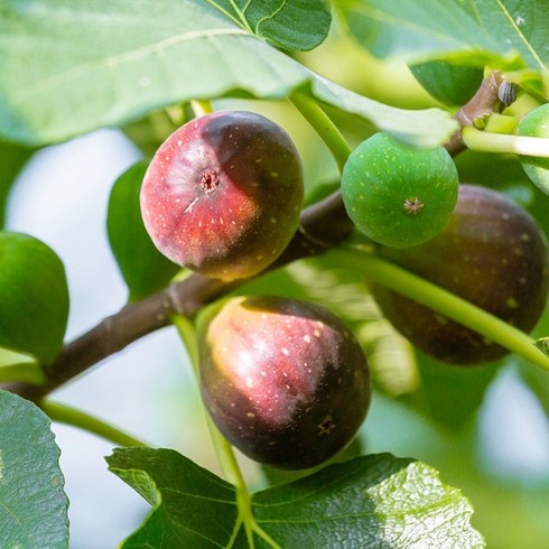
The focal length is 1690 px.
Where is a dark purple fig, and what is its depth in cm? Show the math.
Position in the image: (284, 380)
Opposite edges: (219, 313), (344, 445)
Size in the image = sqrt((344 - 219)^2 + (445 - 313)^2) = 182 px
Actual size ≈ 4.9 cm
Distance = focal length * actual size / size in the image = 1690 * 4.9 / 182 = 45.5 cm
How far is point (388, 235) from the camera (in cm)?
42.0
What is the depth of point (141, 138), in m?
0.628
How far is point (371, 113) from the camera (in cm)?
36.7
